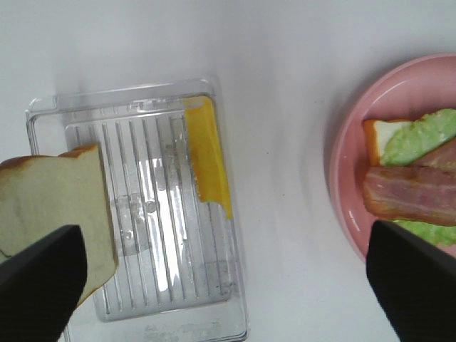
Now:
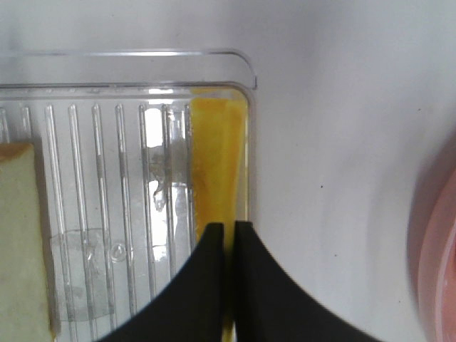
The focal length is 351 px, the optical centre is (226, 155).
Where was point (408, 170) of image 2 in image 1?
[317, 137]
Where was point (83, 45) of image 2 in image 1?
[121, 87]
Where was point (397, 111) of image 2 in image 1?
[304, 103]
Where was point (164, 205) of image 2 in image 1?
[175, 174]
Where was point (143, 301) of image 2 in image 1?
[169, 237]
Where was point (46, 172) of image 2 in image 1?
[105, 162]
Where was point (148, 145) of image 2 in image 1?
[162, 139]
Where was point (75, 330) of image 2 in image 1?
[128, 261]
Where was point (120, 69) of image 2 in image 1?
[142, 97]
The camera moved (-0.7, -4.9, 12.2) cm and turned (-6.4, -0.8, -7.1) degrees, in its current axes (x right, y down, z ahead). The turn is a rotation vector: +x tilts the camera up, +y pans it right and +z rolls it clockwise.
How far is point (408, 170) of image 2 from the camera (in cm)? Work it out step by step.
Match in image 1: (317, 137)
Lens distortion: small
Corrected for the turn = (317, 137) rotated by (6.4, 0.8, 7.1) degrees = (327, 109)
Parallax in x = 327 − 408 = -81 px
Pixels from centre = 327 − 226 = 101 px
Depth = (focal length × move right − pixels from centre × move ahead) ÷ parallax = (351 × (-0.7) − 101 × 12.2) ÷ (-81) = (-245.7 − 1232.2) ÷ (-81) = -1477.9 ÷ (-81) = 18.2 cm
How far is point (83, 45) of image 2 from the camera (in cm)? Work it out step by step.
Match in image 1: (121, 87)
Lens distortion: small
Corrected for the turn = (121, 87) rotated by (6.4, 0.8, 7.1) degrees = (135, 33)
Parallax in x = 135 − 83 = 52 px
Pixels from centre = 135 − 226 = -91 px
Depth = (focal length × move right − pixels from centre × move ahead) ÷ parallax = (351 × (-0.7) − (-91) × 12.2) ÷ 52 = (-245.7 − (-1110.2)) ÷ 52 = 864.5 ÷ 52 = 16.6 cm
